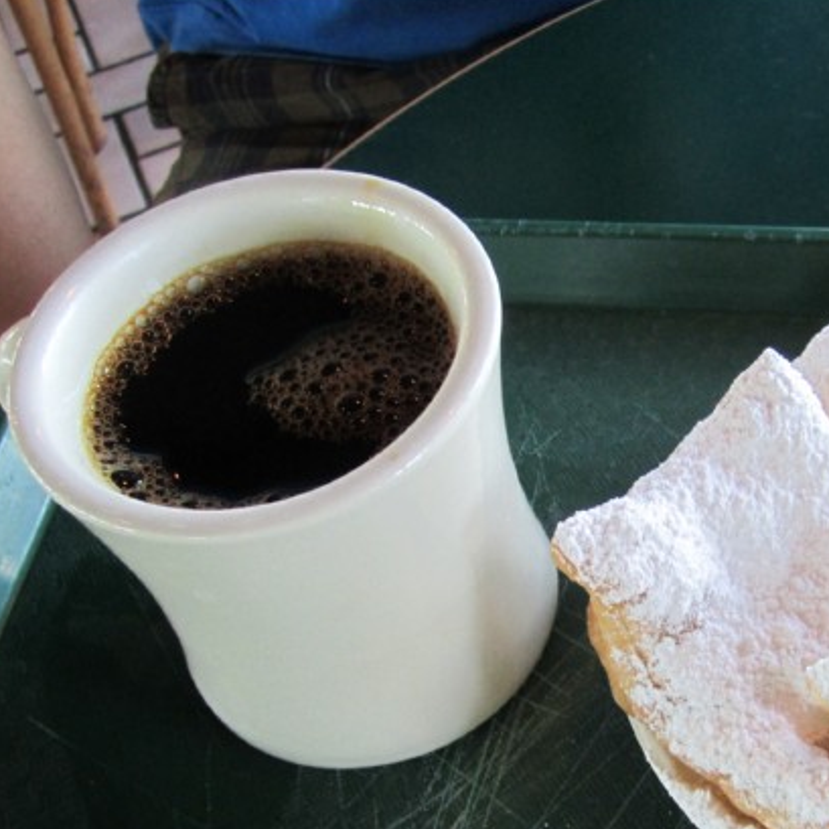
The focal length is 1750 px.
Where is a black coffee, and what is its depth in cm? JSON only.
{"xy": [266, 375], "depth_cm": 34.5}
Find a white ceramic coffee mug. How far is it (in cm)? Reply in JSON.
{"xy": [345, 552], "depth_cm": 31.6}
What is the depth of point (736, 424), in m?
0.354
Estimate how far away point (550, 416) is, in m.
0.448
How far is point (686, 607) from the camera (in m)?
0.340
